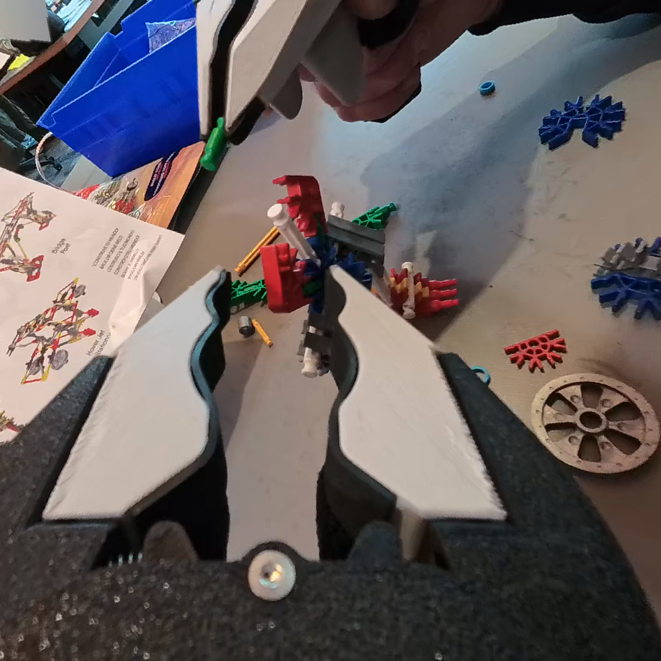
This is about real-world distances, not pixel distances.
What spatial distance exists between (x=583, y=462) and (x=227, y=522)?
0.526ft

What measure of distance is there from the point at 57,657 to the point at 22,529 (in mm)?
22

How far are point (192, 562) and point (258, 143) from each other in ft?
1.339

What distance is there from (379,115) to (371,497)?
0.217 m

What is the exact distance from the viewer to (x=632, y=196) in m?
0.213

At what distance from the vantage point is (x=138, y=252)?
20.0cm

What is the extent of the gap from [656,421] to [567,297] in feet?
0.204

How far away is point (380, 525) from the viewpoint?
62mm

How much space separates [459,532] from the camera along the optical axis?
0.211 ft

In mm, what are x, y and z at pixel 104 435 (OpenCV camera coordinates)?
(-42, 19, 70)

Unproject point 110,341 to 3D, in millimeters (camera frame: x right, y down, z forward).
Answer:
(-104, 5, 179)

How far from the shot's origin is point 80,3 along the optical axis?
186.4 cm

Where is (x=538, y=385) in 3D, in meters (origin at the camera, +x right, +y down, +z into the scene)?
(0.085, 0.023, 0.188)

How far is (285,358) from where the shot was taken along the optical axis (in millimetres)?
248

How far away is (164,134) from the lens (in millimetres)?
446

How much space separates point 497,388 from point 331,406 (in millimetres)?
79

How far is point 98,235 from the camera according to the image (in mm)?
196

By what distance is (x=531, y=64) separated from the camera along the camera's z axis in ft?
0.939
